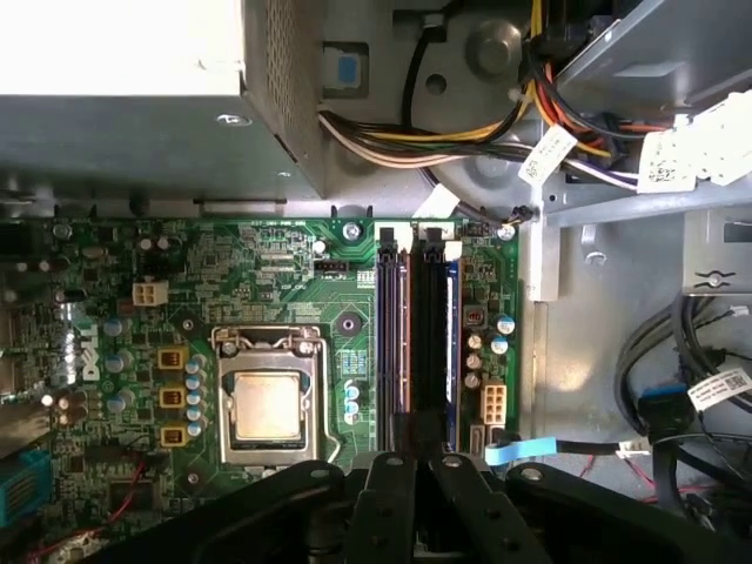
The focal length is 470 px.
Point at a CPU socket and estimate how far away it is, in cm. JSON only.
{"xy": [273, 364], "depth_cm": 21.5}
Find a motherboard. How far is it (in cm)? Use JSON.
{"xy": [200, 355], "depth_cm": 21.7}
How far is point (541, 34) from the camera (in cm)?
15.8
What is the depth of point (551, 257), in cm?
22.5
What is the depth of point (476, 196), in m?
0.226
